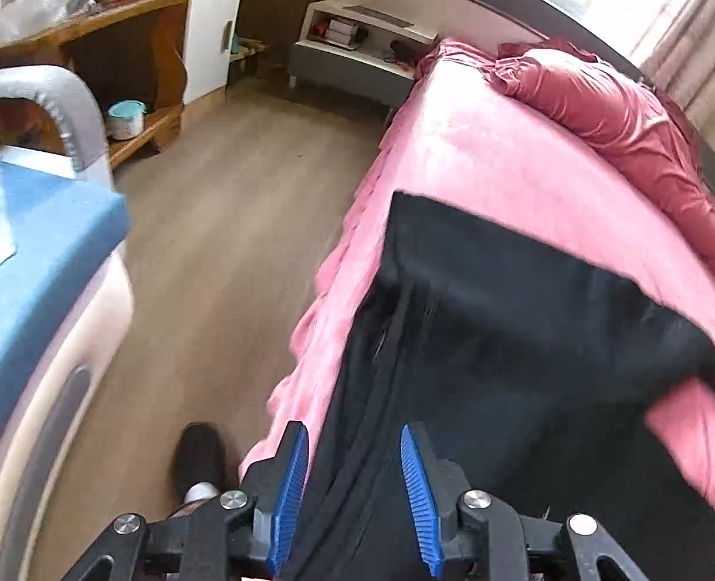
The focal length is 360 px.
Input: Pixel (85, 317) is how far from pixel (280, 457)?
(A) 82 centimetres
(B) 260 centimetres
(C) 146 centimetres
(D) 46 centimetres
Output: D
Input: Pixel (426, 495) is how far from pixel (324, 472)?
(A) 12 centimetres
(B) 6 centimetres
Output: A
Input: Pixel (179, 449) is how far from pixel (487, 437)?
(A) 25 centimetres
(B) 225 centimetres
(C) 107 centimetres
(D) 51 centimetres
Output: D
